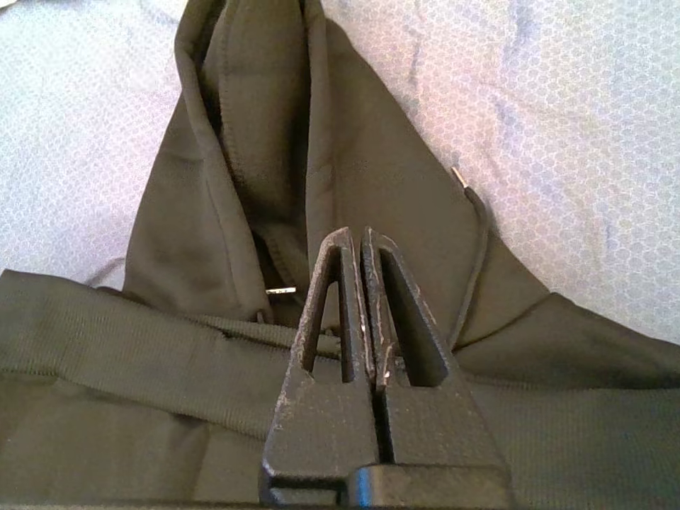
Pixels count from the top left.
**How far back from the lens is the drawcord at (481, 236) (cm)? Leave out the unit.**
26.5

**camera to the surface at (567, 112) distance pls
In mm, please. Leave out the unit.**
296

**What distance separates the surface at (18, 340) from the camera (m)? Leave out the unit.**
0.256

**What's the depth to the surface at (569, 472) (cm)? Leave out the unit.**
19.7

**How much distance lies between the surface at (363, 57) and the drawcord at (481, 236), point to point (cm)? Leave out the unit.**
17.1

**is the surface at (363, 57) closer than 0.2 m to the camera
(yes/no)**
no

